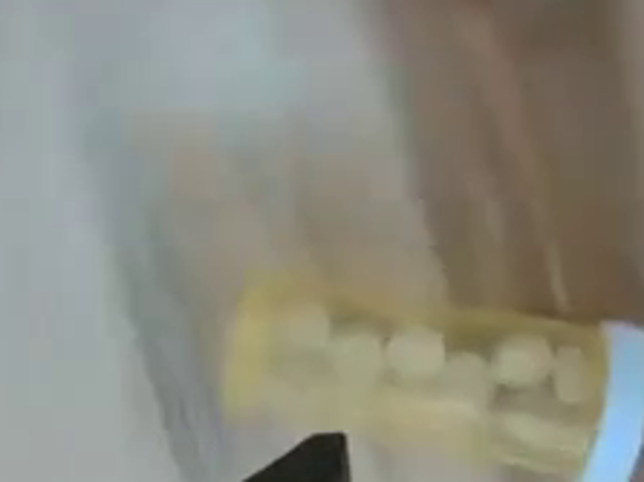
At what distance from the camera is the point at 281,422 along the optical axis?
161 mm

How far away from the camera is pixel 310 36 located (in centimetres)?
14.7

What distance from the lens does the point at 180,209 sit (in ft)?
0.511

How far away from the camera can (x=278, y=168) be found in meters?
0.152

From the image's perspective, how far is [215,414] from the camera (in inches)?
6.41

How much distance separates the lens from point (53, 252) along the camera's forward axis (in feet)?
0.526

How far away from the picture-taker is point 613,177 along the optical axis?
145 mm

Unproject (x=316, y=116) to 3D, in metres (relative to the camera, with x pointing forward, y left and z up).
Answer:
(0.150, 0.000, 0.019)

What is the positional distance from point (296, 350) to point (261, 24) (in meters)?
0.053

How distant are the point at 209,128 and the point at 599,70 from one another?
6.1 centimetres

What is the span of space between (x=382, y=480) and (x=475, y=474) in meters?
0.016

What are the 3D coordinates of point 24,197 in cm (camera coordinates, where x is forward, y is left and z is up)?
(15.9, 4.7, 0.7)

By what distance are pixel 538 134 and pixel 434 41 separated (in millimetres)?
21

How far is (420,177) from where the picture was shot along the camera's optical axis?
5.88 inches

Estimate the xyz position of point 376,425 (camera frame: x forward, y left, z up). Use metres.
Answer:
(0.159, -0.010, -0.032)

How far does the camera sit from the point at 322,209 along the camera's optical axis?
0.501ft

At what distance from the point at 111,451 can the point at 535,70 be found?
97mm
